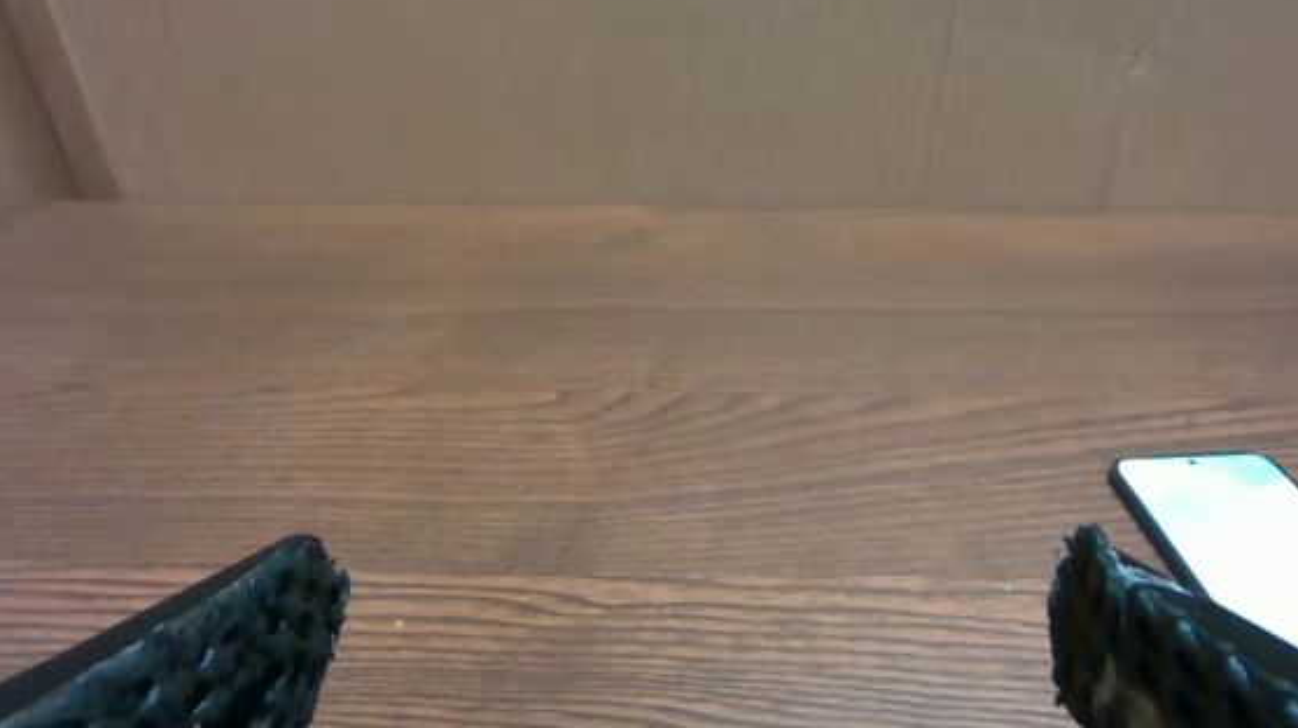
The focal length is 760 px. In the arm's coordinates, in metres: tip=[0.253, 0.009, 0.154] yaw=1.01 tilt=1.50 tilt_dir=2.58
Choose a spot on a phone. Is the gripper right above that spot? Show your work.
Phone: pixel (1252, 544)
Where the gripper would land: below the picture
Error right in the picture ≈ 0.224 m
Error up in the picture ≈ 0.151 m
Picture right, in the arm's axes = (cos(yaw), sin(yaw)) = (cos(1.01), sin(1.01)) = (0.532, 0.847)
Picture up, in the arm's axes = (-sin(yaw), cos(yaw)) = (-0.847, 0.532)
Move = error right × picture right + error up × picture up = 0.224 × (0.532, 0.847) + 0.151 × (-0.847, 0.532) = (-0.009, 0.270) m
Goal = tip + move = (0.253, 0.009) + (-0.009, 0.270) = (0.244, 0.279) m
Length of the move = √((-0.009)² + 0.270²) = 0.270 m
Lined up (within 0.02 m)? 0.270 ≥ 0.02, so no
